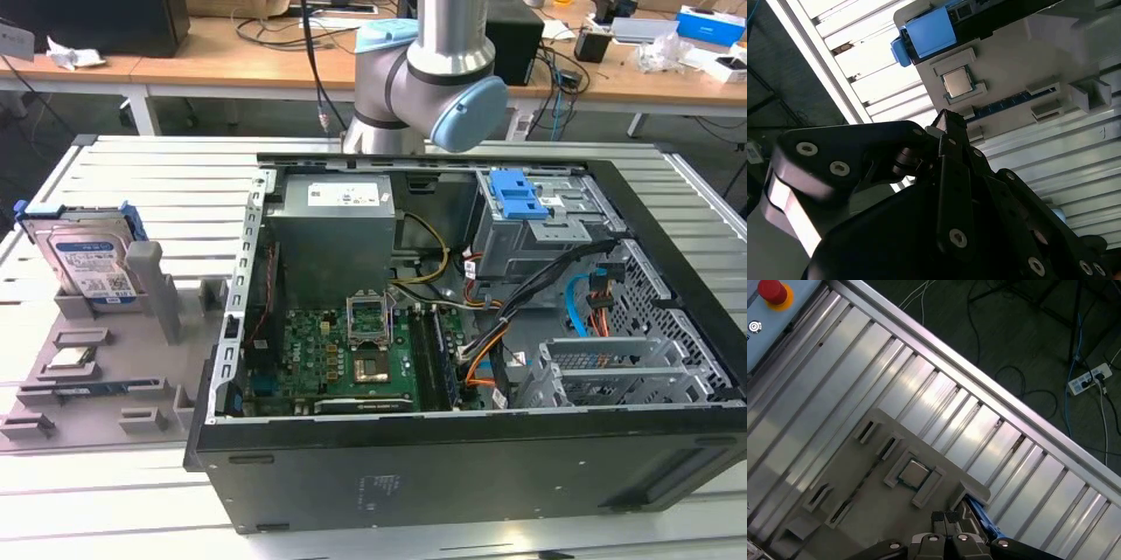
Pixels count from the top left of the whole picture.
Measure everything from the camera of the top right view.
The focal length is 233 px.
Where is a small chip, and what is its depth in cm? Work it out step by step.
Pixel: (955, 82)
Edge pixels: (946, 87), (970, 77)
Apparent span = √((970 − 946)² + (87 − 77)²) = 26 px
Real span ≈ 3.5 cm
Distance from the camera = focal length × real span / apparent span = 233 × 3.5 / 26 = 31.4 cm
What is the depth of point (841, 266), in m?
0.053
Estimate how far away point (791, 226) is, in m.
0.083
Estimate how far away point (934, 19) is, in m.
0.137
